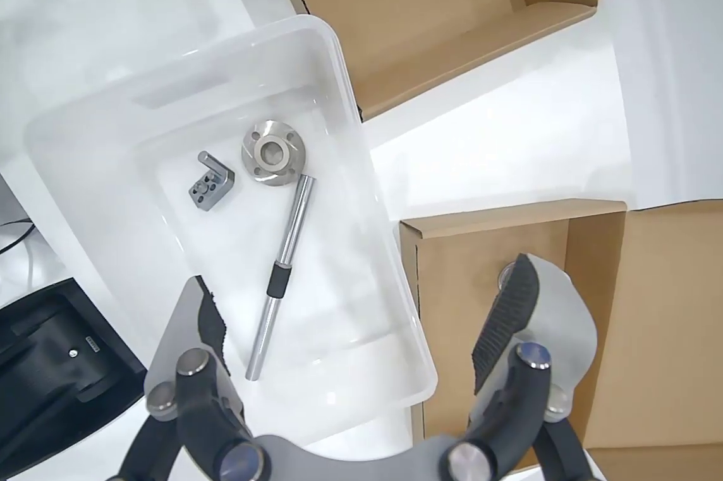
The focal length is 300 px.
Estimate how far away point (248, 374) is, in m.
0.334
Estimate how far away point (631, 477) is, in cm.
33.2
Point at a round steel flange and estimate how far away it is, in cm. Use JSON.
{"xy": [273, 151], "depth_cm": 27.9}
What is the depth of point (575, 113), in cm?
32.1
